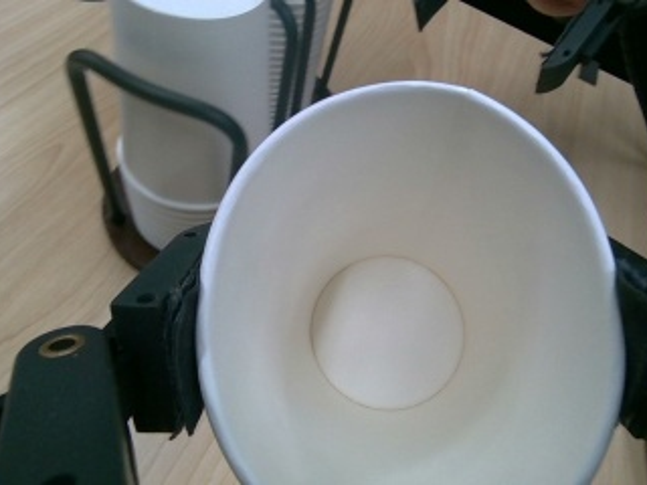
camera to the surface at (128, 318) distance pls
Roughly is fine. Tell me briefly.

Looks like 7 cm.

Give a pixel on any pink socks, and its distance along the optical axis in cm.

I don't see any pink socks in this image.

Say how far the surface at (114, 221) is from the surface at (134, 407). Roughly is fine. Answer in a sentence.

I get 20 cm.

Point to any cup, then give the depth in cm.

(409, 304), 12 cm

